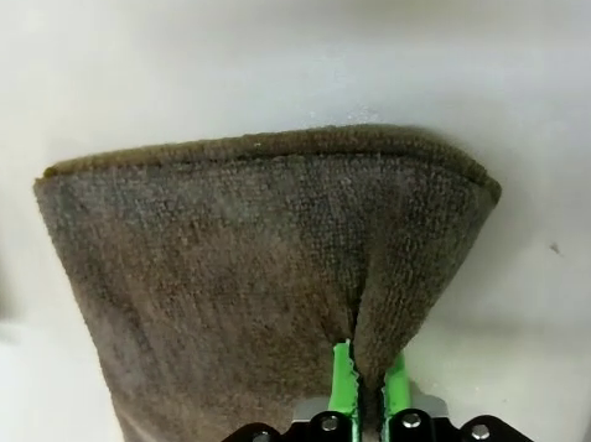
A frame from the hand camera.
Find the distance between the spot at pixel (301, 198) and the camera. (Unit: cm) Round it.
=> approximately 13 cm
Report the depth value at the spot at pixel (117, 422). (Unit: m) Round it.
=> approximately 0.20 m
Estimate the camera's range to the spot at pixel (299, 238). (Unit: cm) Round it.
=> approximately 14 cm
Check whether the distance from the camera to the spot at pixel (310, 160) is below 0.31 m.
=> yes
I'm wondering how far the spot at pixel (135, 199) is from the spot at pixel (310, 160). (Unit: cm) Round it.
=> approximately 6 cm
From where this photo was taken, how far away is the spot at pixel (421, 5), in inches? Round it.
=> approximately 5 in
